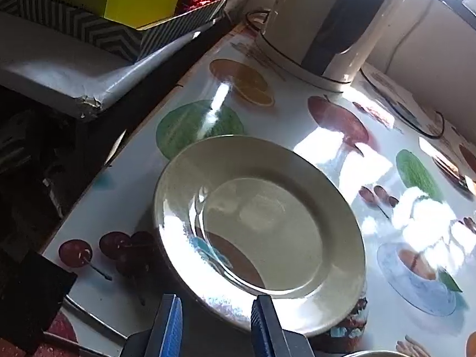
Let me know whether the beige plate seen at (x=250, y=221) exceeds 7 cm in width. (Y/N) Y
